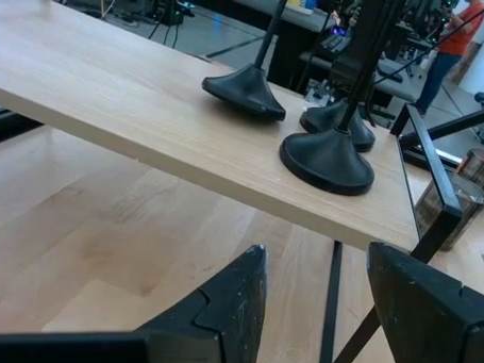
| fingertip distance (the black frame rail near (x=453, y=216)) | 3.8 in |
